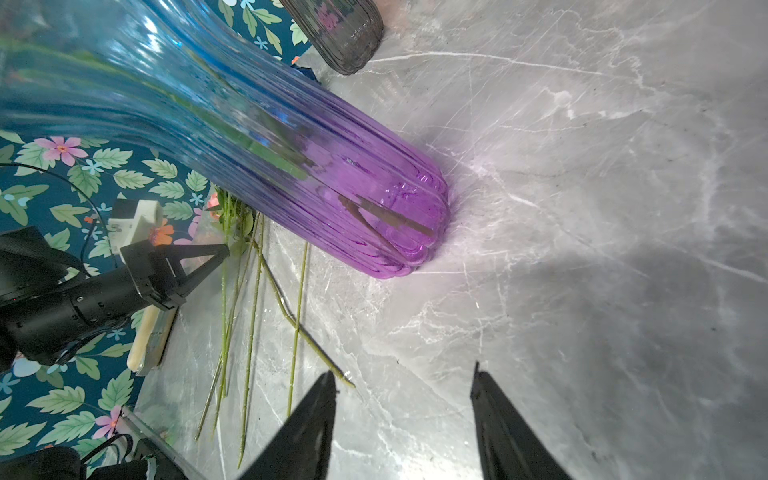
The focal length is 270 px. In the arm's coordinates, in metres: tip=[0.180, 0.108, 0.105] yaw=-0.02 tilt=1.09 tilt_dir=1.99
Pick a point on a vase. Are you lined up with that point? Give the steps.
Vase: at (142, 72)
Spot straight below the gripper: (500, 380)
Offset right in the image: about -0.058 m
Offset up in the image: about 0.105 m
Image right, in the arm's axes = (cos(yaw), sin(yaw)) = (cos(-0.02), sin(-0.02)) = (1.000, -0.020)
Image up, in the arm's axes = (-sin(yaw), cos(yaw)) = (0.020, 1.000)
Move = offset right * image right + offset up * image up = -0.058 * (1.000, -0.020) + 0.105 * (0.020, 1.000) = (-0.056, 0.106) m
Target = tip + move = (0.180, 0.108) + (-0.056, 0.106) = (0.124, 0.214) m
Distance to move = sqrt((-0.056)^2 + 0.106^2) = 0.120 m
Lined up (within 0.02 m)? 0.120 >= 0.02, so no
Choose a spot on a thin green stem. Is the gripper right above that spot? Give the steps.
Thin green stem: at (302, 284)
Spot straight below the gripper: (500, 380)
Offset right in the image: about -0.221 m
Offset up in the image: about 0.095 m
Image right, in the arm's axes = (cos(yaw), sin(yaw)) = (cos(-0.02), sin(-0.02)) = (1.000, -0.020)
Image up, in the arm's axes = (-sin(yaw), cos(yaw)) = (0.020, 1.000)
Move = offset right * image right + offset up * image up = -0.221 * (1.000, -0.020) + 0.095 * (0.020, 1.000) = (-0.219, 0.099) m
Target = tip + move = (0.180, 0.108) + (-0.219, 0.099) = (-0.039, 0.207) m
Distance to move = sqrt((-0.219)^2 + 0.099^2) = 0.240 m
Lined up (within 0.02 m)? 0.240 >= 0.02, so no
